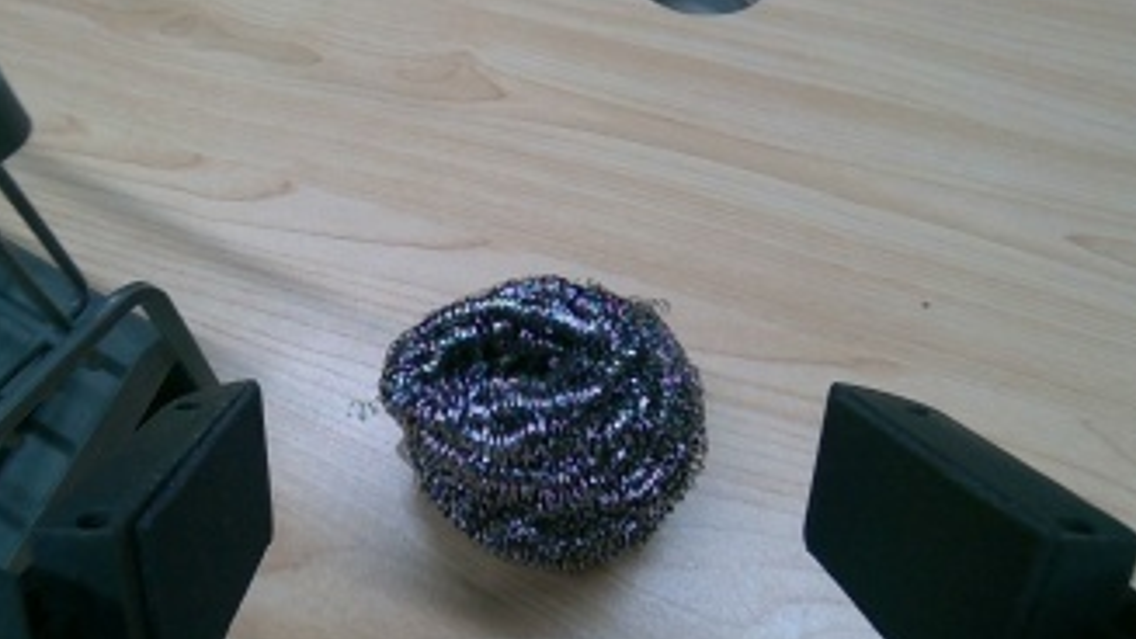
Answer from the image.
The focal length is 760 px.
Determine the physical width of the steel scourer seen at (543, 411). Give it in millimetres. 58 mm
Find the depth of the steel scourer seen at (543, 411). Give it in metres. Approximately 0.131 m.
